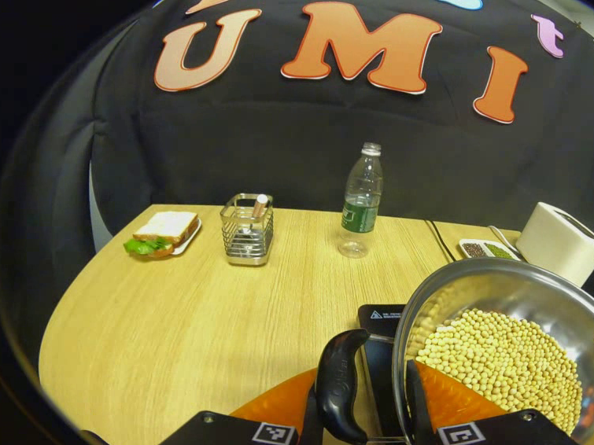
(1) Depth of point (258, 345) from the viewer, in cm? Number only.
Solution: 27.8
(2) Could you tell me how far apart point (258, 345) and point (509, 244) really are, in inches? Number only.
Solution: 24.9
